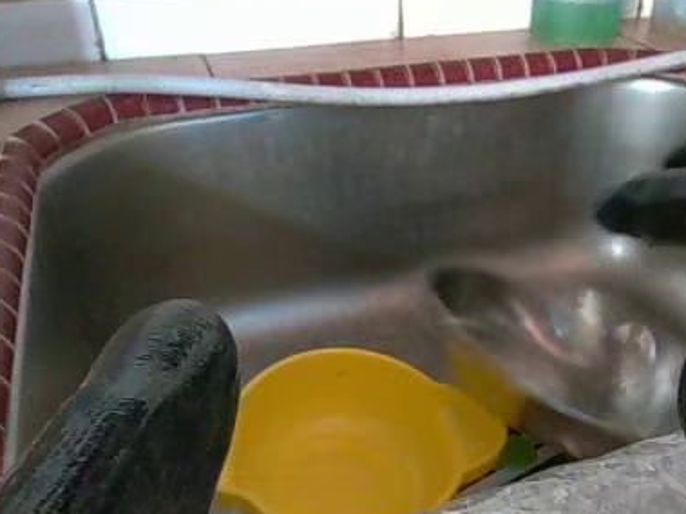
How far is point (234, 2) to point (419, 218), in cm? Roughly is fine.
Best guess: 17 cm.
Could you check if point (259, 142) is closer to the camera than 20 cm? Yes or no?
No
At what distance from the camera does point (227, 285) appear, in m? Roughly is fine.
That's 0.44 m.
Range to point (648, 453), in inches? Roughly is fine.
Approximately 5 in.
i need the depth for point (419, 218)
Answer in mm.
Around 471 mm.
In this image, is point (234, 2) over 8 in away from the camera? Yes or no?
Yes
